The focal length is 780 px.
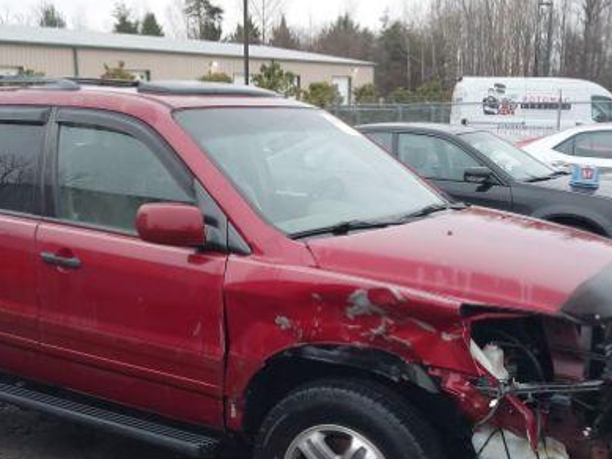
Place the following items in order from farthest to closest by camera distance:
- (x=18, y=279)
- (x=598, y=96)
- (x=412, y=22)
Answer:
(x=412, y=22), (x=598, y=96), (x=18, y=279)

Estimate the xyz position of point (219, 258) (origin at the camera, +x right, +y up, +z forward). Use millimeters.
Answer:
(-359, -121, 3232)

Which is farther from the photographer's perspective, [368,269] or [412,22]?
[412,22]

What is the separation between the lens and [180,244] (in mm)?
3203

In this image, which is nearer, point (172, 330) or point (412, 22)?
point (172, 330)

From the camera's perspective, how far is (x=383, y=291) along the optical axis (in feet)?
9.39

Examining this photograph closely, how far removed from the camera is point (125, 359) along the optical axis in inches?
139

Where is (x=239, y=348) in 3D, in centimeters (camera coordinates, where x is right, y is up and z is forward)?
(-27, -49, 317)

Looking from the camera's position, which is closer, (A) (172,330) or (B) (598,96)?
(A) (172,330)

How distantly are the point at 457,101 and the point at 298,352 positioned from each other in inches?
952

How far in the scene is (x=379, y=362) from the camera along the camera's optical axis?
9.39 ft

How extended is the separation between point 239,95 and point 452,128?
4277 mm

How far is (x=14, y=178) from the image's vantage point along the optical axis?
400 cm

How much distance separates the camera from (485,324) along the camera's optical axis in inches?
116

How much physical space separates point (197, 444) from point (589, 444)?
155 cm

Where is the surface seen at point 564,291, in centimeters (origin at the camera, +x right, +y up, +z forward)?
(90, -22, 281)

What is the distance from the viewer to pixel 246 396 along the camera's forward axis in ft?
10.5

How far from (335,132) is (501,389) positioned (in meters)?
2.05

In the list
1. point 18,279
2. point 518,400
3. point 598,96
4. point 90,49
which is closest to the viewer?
point 518,400

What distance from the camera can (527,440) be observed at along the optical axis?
2.75m

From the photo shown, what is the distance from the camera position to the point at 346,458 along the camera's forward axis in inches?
116

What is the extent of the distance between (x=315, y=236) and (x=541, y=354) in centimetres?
100

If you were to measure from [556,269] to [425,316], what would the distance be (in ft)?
1.88
